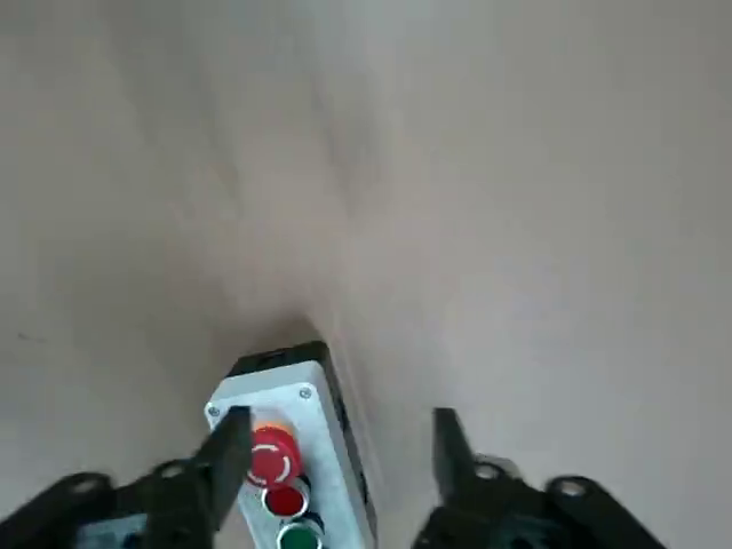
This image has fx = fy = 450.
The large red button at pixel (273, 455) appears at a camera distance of 253 mm.
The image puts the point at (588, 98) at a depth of 280 mm.
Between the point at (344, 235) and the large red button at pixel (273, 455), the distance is 147 mm.
